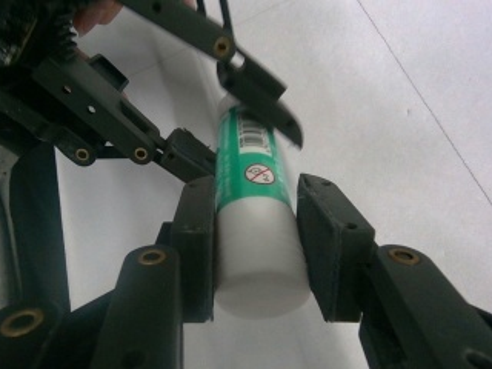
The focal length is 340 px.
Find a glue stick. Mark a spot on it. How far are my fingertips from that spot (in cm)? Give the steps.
Where the fingertips would meet: pixel (253, 203), depth ≈ 11.2 cm
Glue stick: pixel (262, 285), depth ≈ 7.3 cm
Ahead = object depth - fingertip depth = 7.3 - 11.2 = -3.9 cm
Right of the fingertips ≈ -0.1 cm
Down from the fingertips ≈ 1.6 cm
Straight-line distance = sqrt(ahead^2 + right^2 + down^2) = sqrt((-3.9)^2 + (-0.1)^2 + 1.6^2) = 4.2 cm
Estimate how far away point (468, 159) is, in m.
0.138
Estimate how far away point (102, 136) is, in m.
0.120
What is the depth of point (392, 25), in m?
0.168
